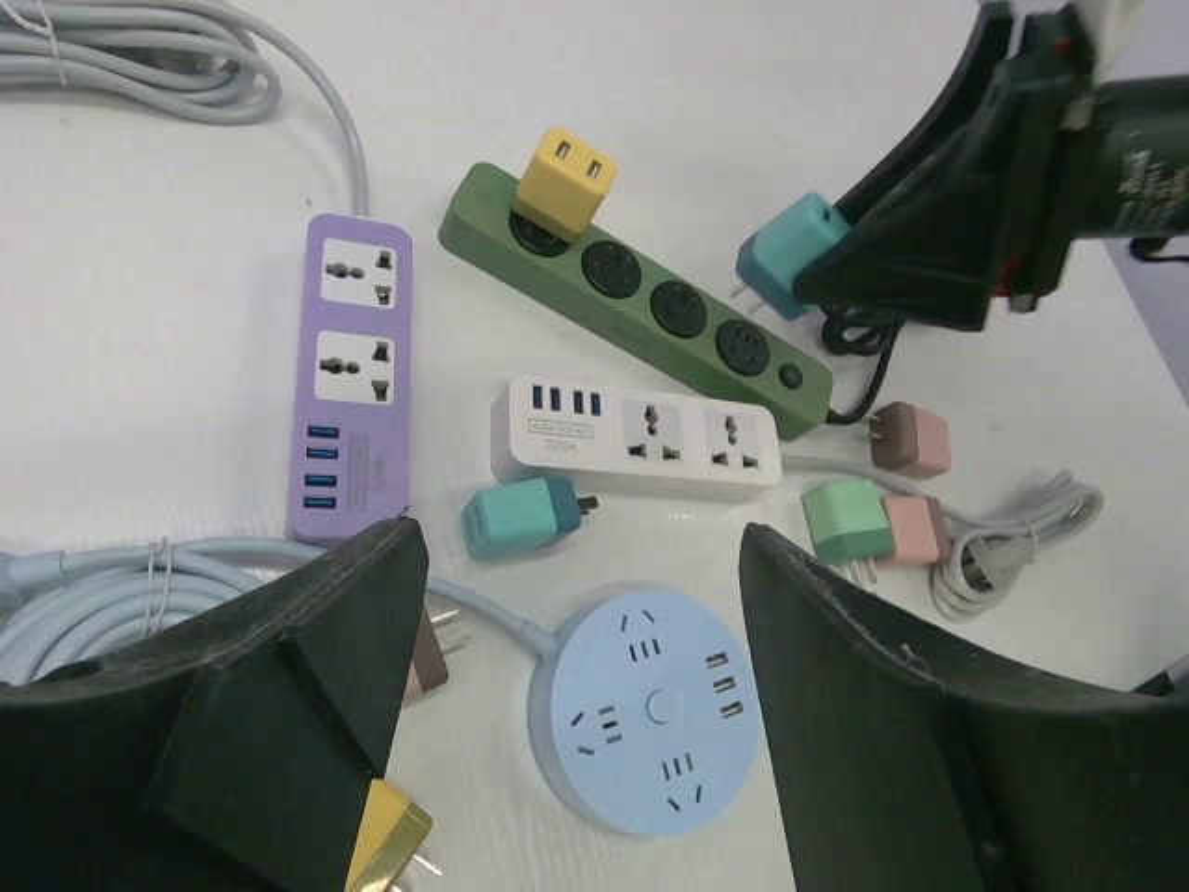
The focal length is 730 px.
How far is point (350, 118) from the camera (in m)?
0.377
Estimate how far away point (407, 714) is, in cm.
31.3
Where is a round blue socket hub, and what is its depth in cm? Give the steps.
Pixel: (641, 697)
Opposite edges: (643, 591), (643, 835)
Size in the image = 835 − 591 = 244 px
True size ≈ 10.5 cm
Depth = focal length × true size / size in the image = 730 × 10.5 / 244 = 31.4 cm
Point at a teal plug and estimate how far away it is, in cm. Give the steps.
Pixel: (513, 519)
Opposite edges: (463, 529), (598, 502)
Size in the image = √((598 − 463)² + (529 − 502)²) = 138 px
True size ≈ 6.5 cm
Depth = focal length × true size / size in the image = 730 × 6.5 / 138 = 34.4 cm
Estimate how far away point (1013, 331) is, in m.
0.595
